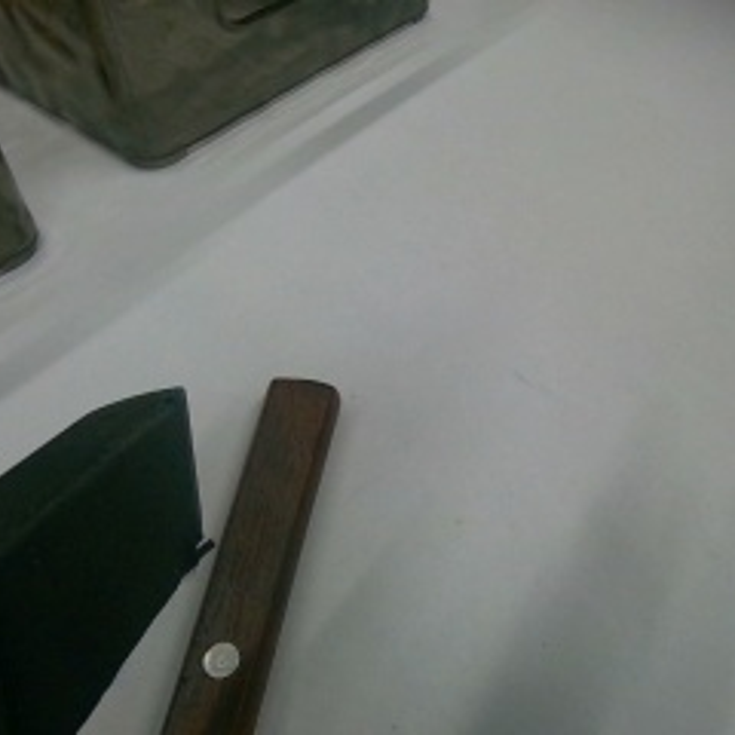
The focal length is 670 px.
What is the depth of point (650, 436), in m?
0.163
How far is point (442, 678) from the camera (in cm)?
12.4
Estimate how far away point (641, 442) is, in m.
0.162
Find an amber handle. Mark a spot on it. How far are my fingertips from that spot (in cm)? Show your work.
Where the fingertips would meet: at (509, 412), depth ≈ 11.4 cm
Amber handle: at (249, 592), depth ≈ 11.9 cm
Ahead = object depth - fingertip depth = 11.9 - 11.4 = 0.5 cm
Right of the fingertips ≈ -4.6 cm
Down from the fingertips ≈ 3.3 cm
Straight-line distance = √(ahead² + right² + down²) = √(0.5² + (-4.6)² + 3.3²) = 5.7 cm
